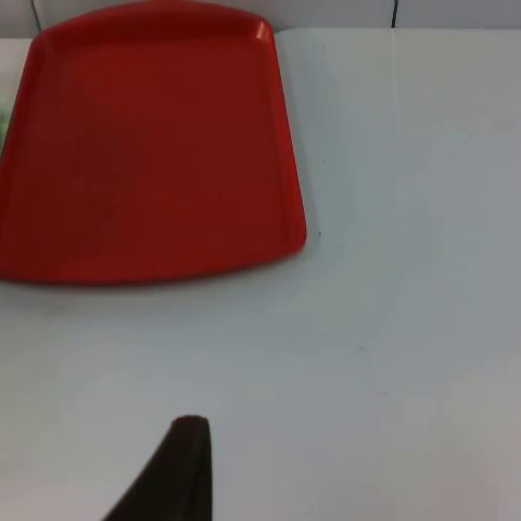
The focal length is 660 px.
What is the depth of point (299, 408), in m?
0.43
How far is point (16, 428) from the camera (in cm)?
42.7
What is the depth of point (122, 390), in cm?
44.2
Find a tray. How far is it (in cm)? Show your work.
Position in the image: (144, 142)
Edge pixels: (2, 151), (289, 131)
Size in the image = sqrt((289 - 2)^2 + (151 - 131)^2) = 288 px
Actual size: about 25.6 cm
Depth = focal length * actual size / size in the image = 660 * 25.6 / 288 = 58.7 cm
